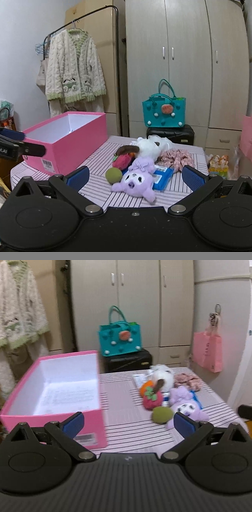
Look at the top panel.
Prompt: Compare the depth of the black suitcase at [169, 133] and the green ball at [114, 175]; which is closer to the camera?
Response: the green ball

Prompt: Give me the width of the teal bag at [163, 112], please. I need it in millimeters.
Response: approx. 305 mm

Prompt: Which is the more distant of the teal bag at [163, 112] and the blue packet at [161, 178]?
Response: the teal bag

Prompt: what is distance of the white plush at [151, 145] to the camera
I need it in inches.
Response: approx. 15.7 in

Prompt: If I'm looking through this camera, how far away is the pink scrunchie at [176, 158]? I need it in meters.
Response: approx. 0.375 m

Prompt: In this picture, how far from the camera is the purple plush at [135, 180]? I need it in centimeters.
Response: approx. 29.3 cm

